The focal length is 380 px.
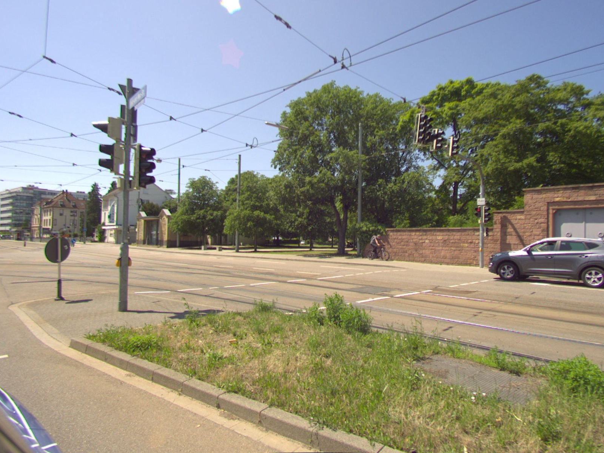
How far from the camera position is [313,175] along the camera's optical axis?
95.0ft

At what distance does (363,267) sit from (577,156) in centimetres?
1358

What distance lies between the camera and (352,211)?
3208 centimetres

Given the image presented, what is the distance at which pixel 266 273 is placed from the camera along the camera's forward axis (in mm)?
18562

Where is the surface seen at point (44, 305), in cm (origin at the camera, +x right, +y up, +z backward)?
(-577, -172, -871)

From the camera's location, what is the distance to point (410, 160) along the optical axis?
3345 cm

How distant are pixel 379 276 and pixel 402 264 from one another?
306 inches

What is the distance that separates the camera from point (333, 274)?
17.3 m

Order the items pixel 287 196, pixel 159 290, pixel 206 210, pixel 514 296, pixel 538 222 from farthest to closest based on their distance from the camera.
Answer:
pixel 206 210 → pixel 287 196 → pixel 538 222 → pixel 159 290 → pixel 514 296

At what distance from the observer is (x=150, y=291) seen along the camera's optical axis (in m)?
11.4

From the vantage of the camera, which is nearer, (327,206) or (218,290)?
(218,290)

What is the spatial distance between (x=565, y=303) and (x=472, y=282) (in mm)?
4852

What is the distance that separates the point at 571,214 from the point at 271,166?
2418 centimetres

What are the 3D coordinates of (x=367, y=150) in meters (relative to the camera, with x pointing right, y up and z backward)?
(4.93, 5.50, -27.98)

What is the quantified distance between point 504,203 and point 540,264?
387 inches

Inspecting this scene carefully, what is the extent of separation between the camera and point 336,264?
24.2 m

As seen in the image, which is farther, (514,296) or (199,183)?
(199,183)

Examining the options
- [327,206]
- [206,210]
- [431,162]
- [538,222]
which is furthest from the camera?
[206,210]

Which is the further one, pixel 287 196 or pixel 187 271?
pixel 287 196

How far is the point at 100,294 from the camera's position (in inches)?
418

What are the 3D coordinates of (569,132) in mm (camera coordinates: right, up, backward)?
(16522, 5655, -22578)

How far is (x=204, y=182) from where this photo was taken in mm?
49716

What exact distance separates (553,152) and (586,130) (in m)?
3.94
